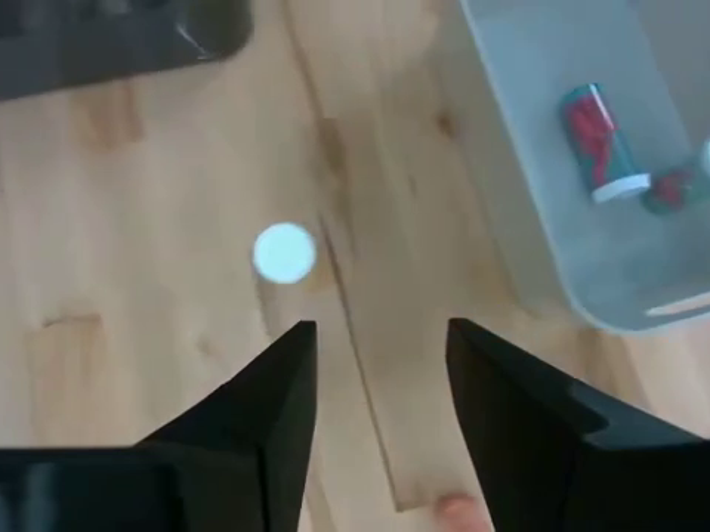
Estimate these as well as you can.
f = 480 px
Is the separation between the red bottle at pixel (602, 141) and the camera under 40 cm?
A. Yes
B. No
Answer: A
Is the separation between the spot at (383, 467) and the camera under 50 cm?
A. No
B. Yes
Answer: B
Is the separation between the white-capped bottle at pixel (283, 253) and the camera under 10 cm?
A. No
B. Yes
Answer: A
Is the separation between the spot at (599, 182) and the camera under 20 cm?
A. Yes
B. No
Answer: B
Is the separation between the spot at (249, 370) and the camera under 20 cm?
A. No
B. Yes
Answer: B
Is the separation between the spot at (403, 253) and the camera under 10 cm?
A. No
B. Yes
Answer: A
